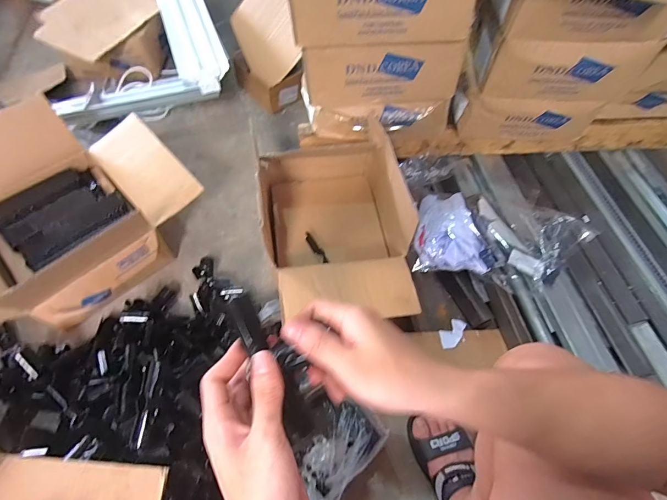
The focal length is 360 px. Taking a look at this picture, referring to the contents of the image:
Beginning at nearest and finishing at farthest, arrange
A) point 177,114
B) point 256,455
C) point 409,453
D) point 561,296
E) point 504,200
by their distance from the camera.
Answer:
point 256,455 < point 409,453 < point 561,296 < point 504,200 < point 177,114

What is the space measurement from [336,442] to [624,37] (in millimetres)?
916

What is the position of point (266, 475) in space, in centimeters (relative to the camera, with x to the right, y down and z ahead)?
(-4.4, 14.8, 24.0)

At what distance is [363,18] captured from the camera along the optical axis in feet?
2.022

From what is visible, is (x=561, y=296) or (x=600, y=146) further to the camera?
(x=600, y=146)

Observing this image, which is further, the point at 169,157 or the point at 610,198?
the point at 610,198

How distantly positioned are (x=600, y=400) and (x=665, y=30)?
28.61 inches

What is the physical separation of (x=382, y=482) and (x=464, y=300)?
1.355ft

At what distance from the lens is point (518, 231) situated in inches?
31.82

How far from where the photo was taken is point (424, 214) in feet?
2.797

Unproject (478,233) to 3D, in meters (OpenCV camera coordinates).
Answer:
(0.313, -0.036, 0.787)

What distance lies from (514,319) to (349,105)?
59.5cm

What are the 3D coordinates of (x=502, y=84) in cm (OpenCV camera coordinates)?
(35.4, -34.7, 76.2)

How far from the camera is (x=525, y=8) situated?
63.3 centimetres

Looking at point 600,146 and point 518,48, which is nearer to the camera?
point 518,48

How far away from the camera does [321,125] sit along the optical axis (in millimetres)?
863

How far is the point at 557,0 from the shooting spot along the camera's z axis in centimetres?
61.2

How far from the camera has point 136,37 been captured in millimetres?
1096

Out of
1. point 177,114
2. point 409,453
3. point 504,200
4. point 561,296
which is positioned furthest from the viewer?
point 177,114

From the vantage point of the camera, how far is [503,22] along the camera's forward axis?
67.3 cm

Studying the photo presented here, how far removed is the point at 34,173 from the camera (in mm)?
842

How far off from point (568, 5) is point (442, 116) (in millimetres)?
296

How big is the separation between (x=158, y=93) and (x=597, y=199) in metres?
1.246
